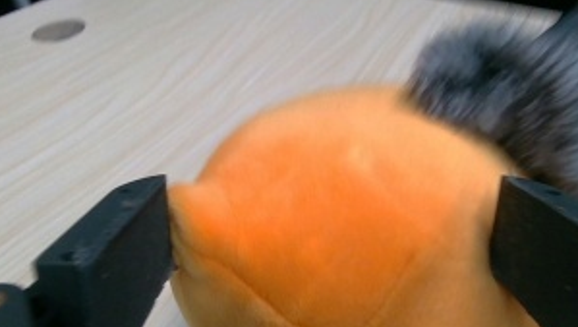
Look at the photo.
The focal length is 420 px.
The z-distance from the camera to the surface at (x=536, y=283) is eighty-one millimetres.
The distance from the camera to the surface at (x=105, y=117) comes out to three hundred millimetres.
The distance from the surface at (x=368, y=22) to the surface at (x=333, y=128) is three hundred nineteen millimetres.
Relative to the camera, the surface at (x=368, y=22) sits at a depth of three hundred ninety-nine millimetres.
The photo places the surface at (x=120, y=126) at a depth of two hundred ninety-two millimetres.
Comparing how far the surface at (x=317, y=16) and the surface at (x=480, y=173) are from the camera, the nearer is the surface at (x=480, y=173).
